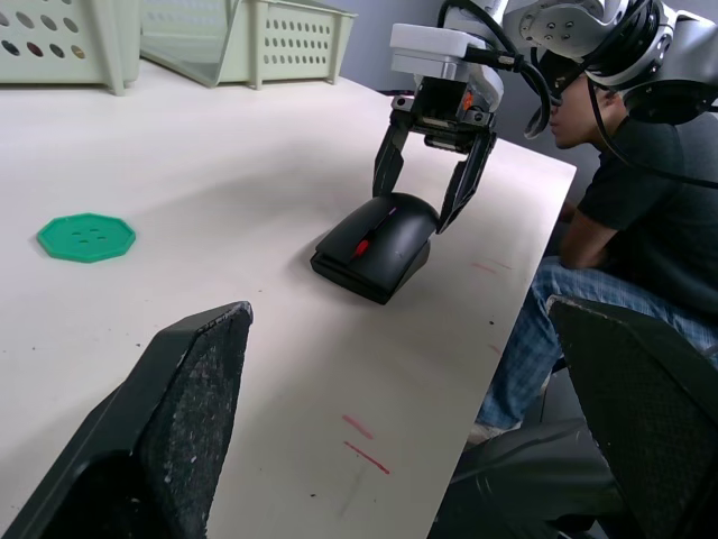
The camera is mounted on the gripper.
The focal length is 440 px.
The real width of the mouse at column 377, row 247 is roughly 5.7 cm.
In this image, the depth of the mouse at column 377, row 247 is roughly 27.4 cm.
